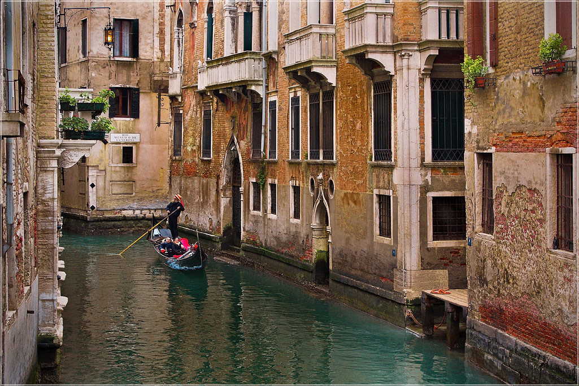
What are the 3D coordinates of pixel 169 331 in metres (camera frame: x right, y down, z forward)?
(-2.10, 2.43, 14.19)

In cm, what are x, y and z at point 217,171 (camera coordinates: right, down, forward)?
(-216, -64, 2411)

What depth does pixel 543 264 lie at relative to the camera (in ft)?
31.6

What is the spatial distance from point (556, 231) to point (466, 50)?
3267 mm

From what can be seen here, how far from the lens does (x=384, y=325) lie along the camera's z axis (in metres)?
14.4

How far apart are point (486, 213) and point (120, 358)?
589 centimetres

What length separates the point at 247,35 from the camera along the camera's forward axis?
2220 centimetres

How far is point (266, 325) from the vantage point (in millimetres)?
14703

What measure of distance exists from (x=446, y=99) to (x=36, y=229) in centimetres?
748

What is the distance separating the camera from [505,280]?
1062 centimetres

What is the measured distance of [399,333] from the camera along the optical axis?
1376 cm

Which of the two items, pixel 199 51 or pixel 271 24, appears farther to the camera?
pixel 199 51

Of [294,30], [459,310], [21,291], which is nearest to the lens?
[21,291]

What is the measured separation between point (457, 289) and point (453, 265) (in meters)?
0.43

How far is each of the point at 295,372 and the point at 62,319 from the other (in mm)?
4225

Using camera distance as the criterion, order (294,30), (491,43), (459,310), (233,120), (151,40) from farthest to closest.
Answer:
(151,40), (233,120), (294,30), (459,310), (491,43)

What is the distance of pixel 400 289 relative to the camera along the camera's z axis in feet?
46.9

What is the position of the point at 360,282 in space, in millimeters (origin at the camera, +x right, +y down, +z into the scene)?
(1368, 1730, 15672)

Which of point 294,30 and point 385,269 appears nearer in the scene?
point 385,269

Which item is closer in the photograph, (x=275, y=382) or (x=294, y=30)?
(x=275, y=382)

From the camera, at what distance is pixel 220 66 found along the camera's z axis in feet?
73.0

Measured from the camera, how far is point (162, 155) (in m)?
30.8

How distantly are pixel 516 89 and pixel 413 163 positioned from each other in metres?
4.09
